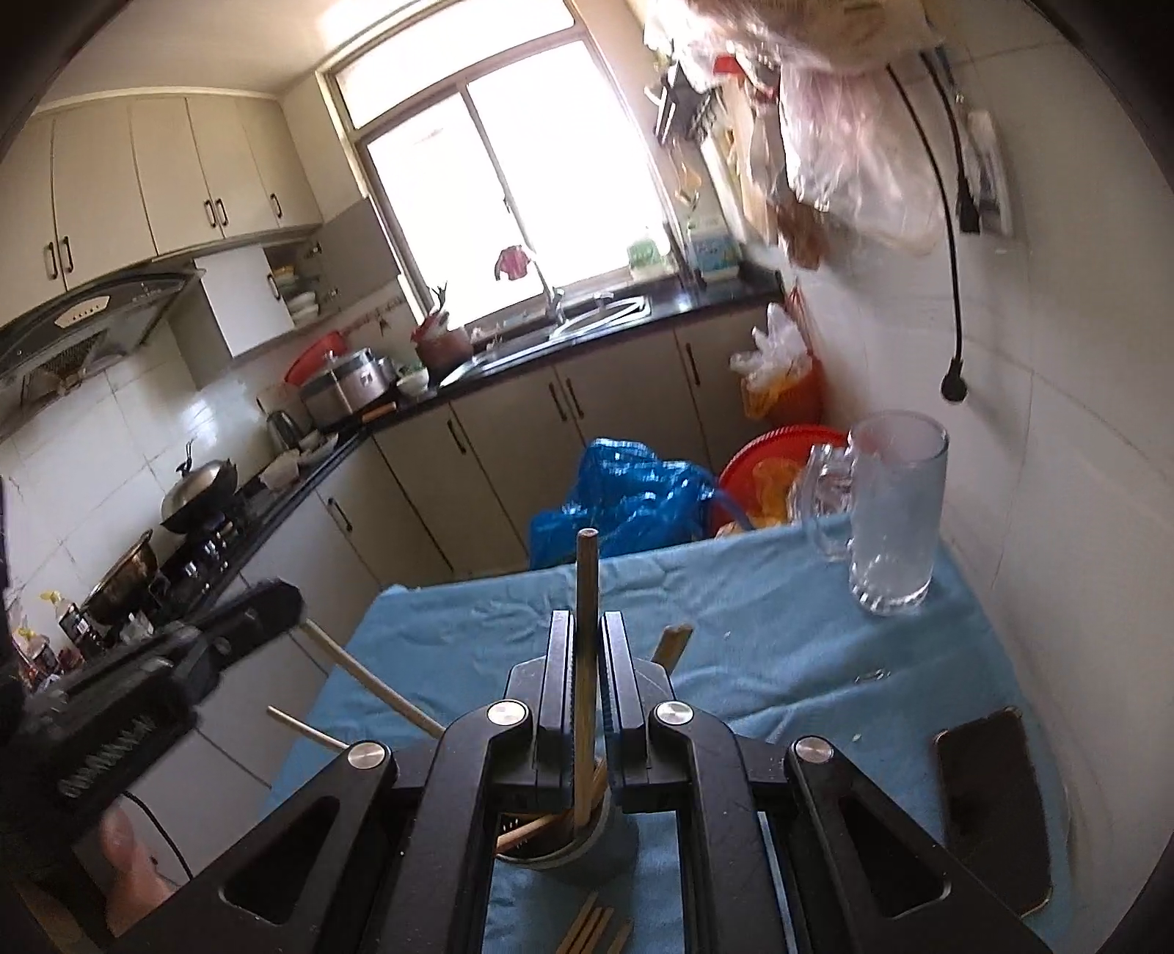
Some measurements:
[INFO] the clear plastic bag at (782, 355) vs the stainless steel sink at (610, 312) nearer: the clear plastic bag
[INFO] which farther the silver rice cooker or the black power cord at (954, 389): the silver rice cooker
